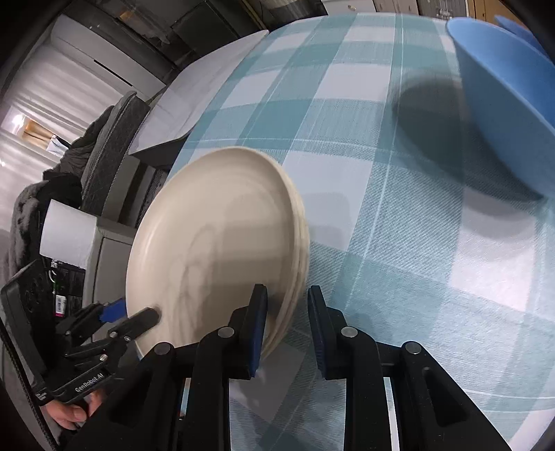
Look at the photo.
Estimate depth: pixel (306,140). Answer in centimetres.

17.8 centimetres

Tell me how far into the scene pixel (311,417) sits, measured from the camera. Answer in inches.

4.7 inches

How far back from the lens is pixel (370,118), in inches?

6.2 inches

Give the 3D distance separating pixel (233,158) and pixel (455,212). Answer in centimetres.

18.1 centimetres

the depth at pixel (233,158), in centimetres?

17.1 centimetres

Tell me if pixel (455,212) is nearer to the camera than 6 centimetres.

Nope

